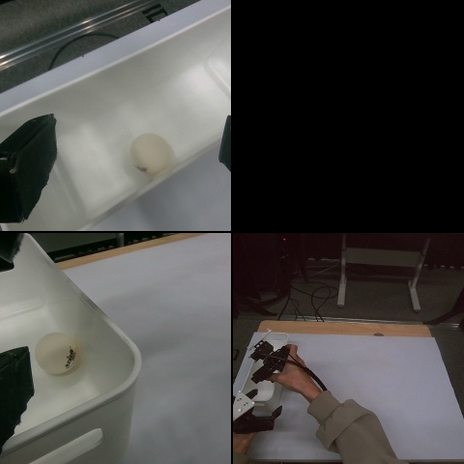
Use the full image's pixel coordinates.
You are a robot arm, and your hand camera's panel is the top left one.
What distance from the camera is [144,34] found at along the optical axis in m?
0.292

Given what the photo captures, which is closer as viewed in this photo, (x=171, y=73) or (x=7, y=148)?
(x=7, y=148)

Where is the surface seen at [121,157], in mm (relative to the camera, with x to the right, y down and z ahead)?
(7, 46, 232)

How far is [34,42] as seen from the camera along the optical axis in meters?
1.098

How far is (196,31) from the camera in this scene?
0.615ft

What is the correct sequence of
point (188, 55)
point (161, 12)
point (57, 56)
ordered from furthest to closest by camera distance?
point (161, 12) → point (57, 56) → point (188, 55)

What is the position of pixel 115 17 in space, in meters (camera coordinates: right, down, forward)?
(0.003, -0.549, 1.171)

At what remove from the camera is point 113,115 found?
24.8 centimetres

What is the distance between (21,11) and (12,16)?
2.52 inches

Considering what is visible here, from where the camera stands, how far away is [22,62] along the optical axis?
1.095 metres

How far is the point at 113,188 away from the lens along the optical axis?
0.220 m

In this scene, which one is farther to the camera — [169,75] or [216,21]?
[169,75]

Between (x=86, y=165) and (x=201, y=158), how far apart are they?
0.129 m

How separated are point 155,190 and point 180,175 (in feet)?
0.106

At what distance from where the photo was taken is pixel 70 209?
0.694 ft

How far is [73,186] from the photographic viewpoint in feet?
0.729

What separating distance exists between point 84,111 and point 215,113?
0.154m
